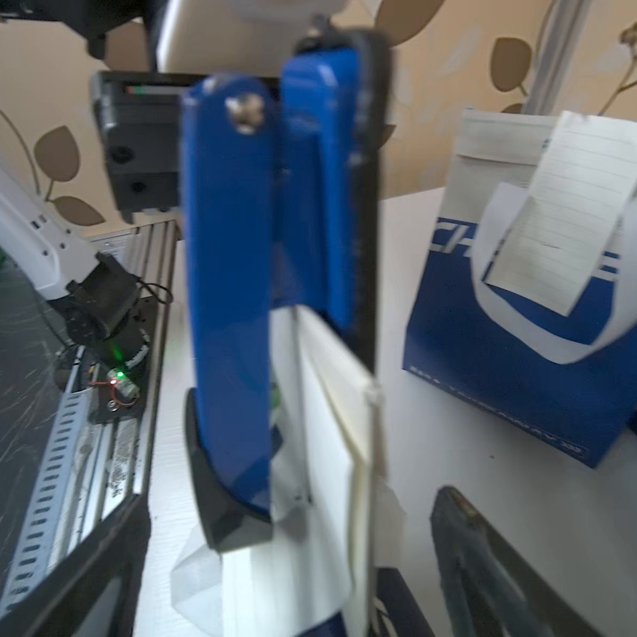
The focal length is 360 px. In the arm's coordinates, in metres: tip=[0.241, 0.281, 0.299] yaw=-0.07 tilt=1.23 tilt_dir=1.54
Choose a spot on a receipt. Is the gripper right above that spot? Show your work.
Receipt: at (580, 213)
Going straight down, the gripper lands at: (321, 626)
Offset right in the picture ≈ 0.231 m
Offset up in the picture ≈ 0.227 m
Picture right, in the arm's axes = (cos(yaw), sin(yaw)) = (cos(-0.07), sin(-0.07)) = (0.998, -0.070)
Picture up, in the arm's axes = (-sin(yaw), cos(yaw)) = (0.070, 0.998)
Move = offset right × picture right + offset up × picture up = 0.231 × (0.998, -0.070) + 0.227 × (0.070, 0.998) = (0.246, 0.210) m
New position = tip + move = (0.241, 0.281) + (0.246, 0.210) = (0.487, 0.491) m
Distance to move = √(0.246² + 0.210²) = 0.323 m
Lined up (within 0.02 m)? 0.323 ≥ 0.02, so no
